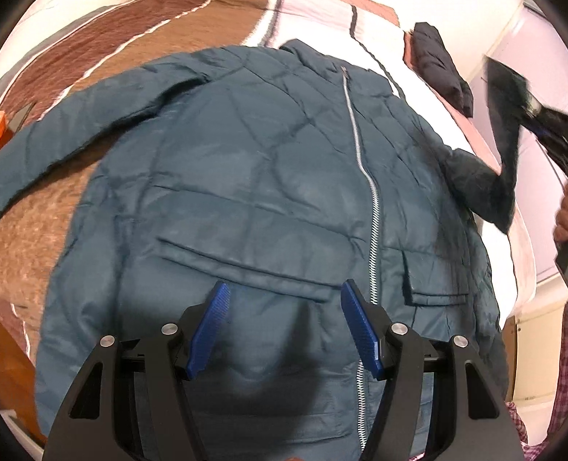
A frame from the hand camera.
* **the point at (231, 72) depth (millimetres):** 239
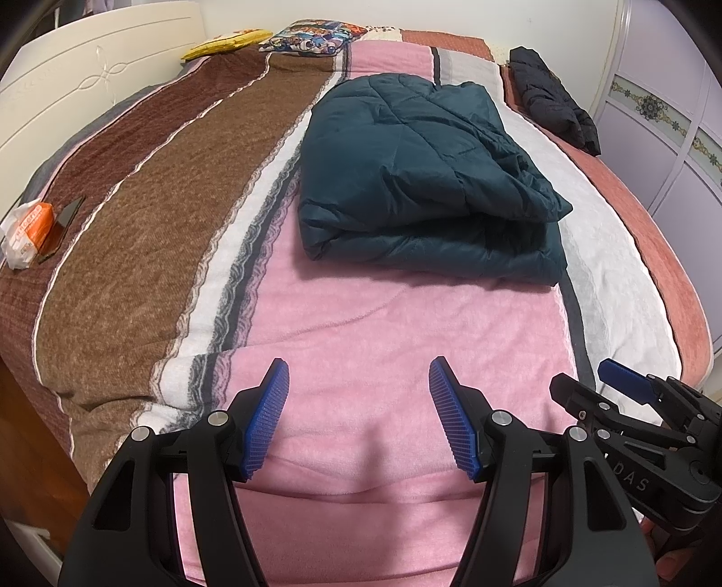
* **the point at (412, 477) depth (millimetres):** 168
